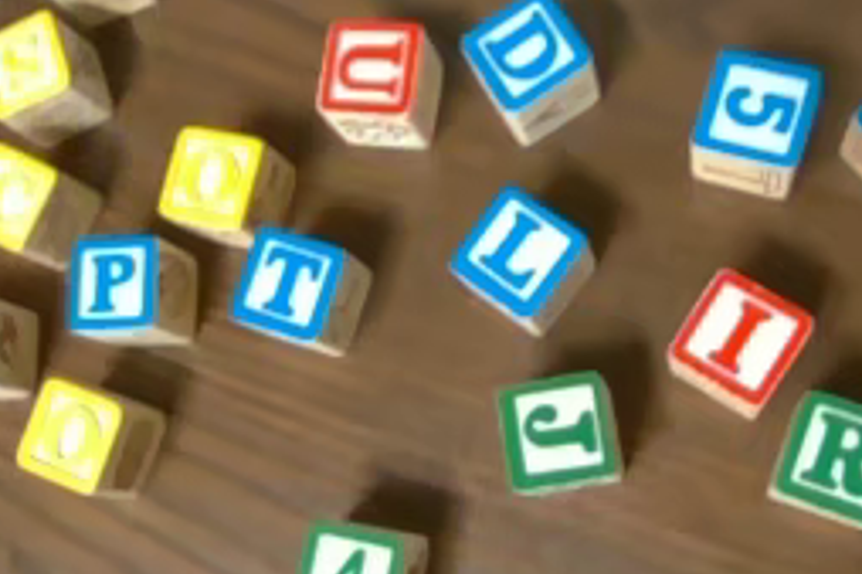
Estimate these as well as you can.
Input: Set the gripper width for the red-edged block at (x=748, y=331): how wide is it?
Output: 0.030 meters
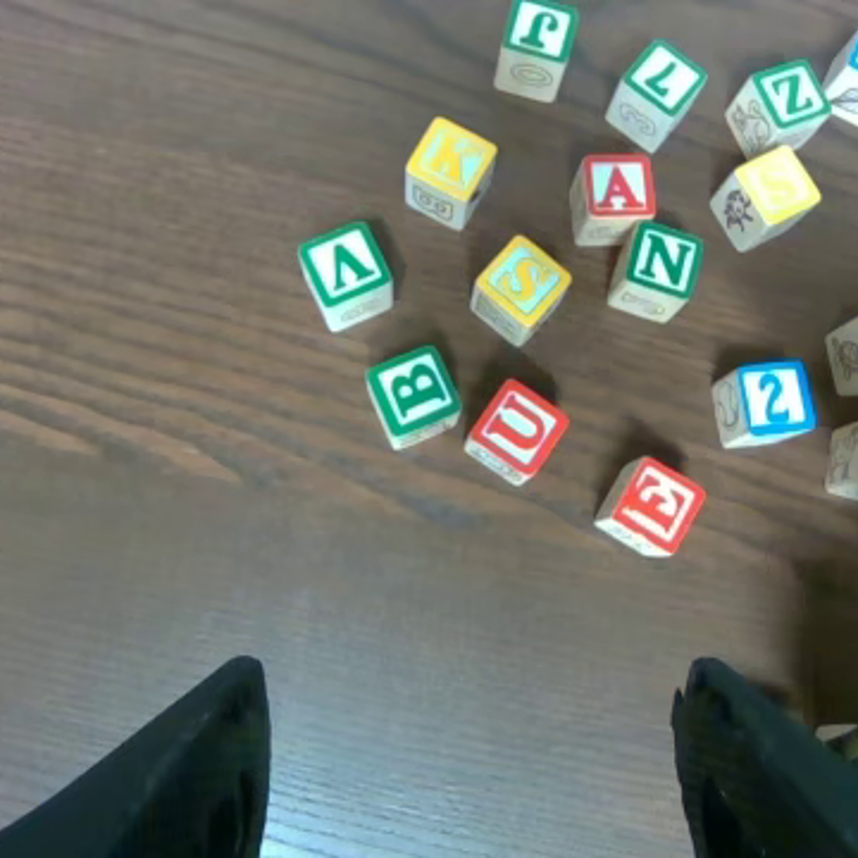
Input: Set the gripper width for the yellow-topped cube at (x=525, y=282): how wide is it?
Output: 0.039 meters
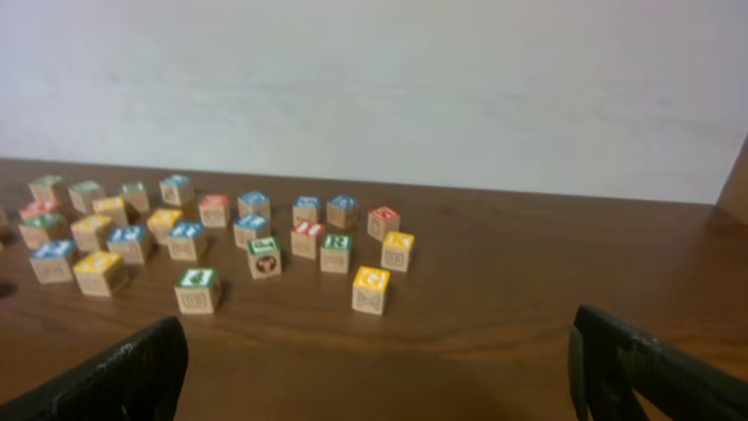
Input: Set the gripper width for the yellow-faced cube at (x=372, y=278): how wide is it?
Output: 0.030 meters
